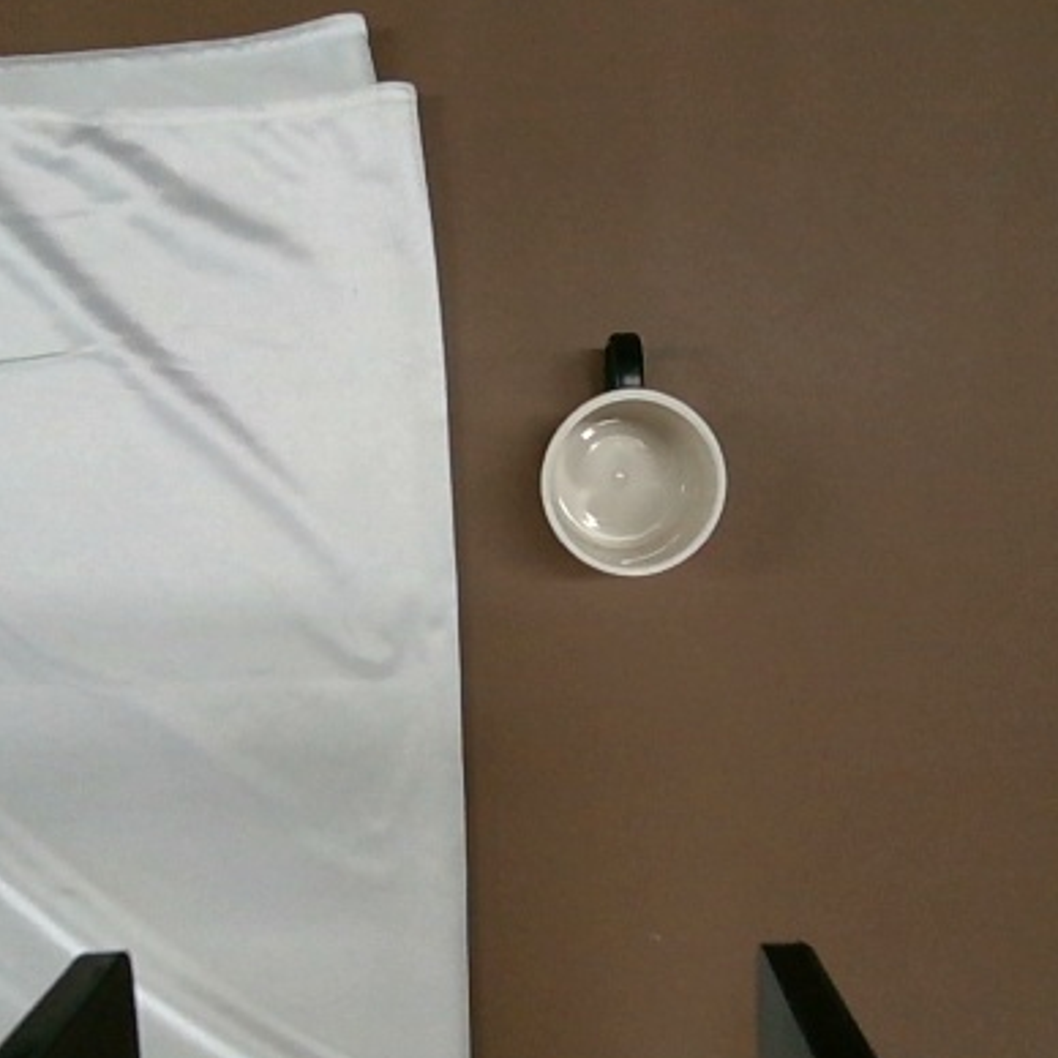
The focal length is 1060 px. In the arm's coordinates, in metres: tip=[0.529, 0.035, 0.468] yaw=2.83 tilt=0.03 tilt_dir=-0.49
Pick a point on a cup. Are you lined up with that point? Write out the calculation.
Cup: pixel (631, 464)
Going straight down, the gripper lands at: (517, 602)
Error right in the image ≈ 0.064 m
Error up in the image ≈ 0.075 m
Image right, in the arm's axes = (cos(yaw), sin(yaw)) = (cos(2.83), sin(2.83)) = (-0.952, 0.307)
Image up, in the arm's axes = (-sin(yaw), cos(yaw)) = (-0.307, -0.952)
Move = error right × image right + error up × image up = 0.064 × (-0.952, 0.307) + 0.075 × (-0.307, -0.952) = (-0.084, -0.052) m
Target = tip + move = (0.529, 0.035) + (-0.084, -0.052) = (0.445, -0.017) m
Length of the move = √((-0.084)² + (-0.052)²) = 0.099 m
Lined up (within 0.02 m)? 0.099 ≥ 0.02, so no
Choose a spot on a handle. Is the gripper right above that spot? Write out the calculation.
Handle: pixel (625, 358)
Going straight down, the gripper lands at: (517, 602)
Error right in the image ≈ 0.060 m
Error up in the image ≈ 0.133 m
Image right, in the arm's axes = (cos(yaw), sin(yaw)) = (cos(2.83), sin(2.83)) = (-0.952, 0.307)
Image up, in the arm's axes = (-sin(yaw), cos(yaw)) = (-0.307, -0.952)
Move = error right × image right + error up × image up = 0.060 × (-0.952, 0.307) + 0.133 × (-0.307, -0.952) = (-0.098, -0.108) m
Target = tip + move = (0.529, 0.035) + (-0.098, -0.108) = (0.431, -0.073) m
Length of the move = √((-0.098)² + (-0.108)²) = 0.146 m
Lined up (within 0.02 m)? 0.146 ≥ 0.02, so no
